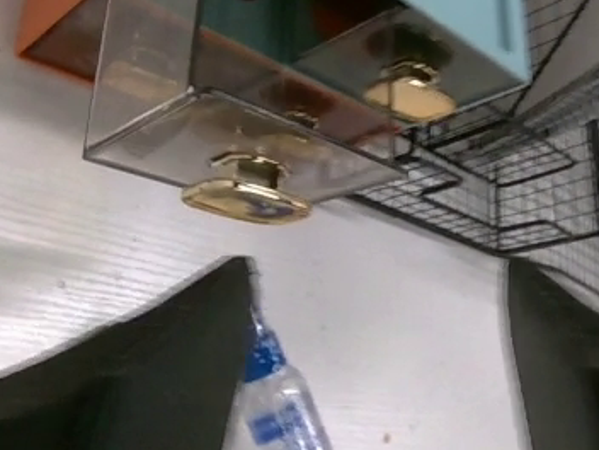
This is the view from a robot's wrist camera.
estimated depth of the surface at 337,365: 0.37 m
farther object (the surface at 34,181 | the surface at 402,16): the surface at 34,181
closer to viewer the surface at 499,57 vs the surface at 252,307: the surface at 252,307
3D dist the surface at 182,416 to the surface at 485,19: 0.22 m
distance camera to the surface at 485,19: 0.27 m
